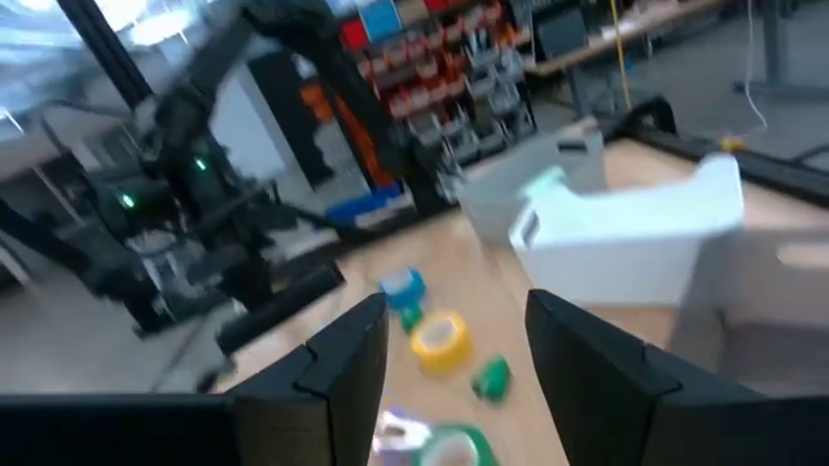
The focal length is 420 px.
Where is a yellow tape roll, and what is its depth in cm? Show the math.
Position in the image: (442, 342)
Opposite edges: (414, 351), (468, 333)
Apparent size = √((468 − 414)² + (351 − 333)²) = 57 px
Real size ≈ 5.8 cm
Distance = focal length × real size / apparent size = 420 × 5.8 / 57 = 42.7 cm
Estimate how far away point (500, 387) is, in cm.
35.9
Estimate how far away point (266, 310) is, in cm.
47.0
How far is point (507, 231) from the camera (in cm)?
54.6
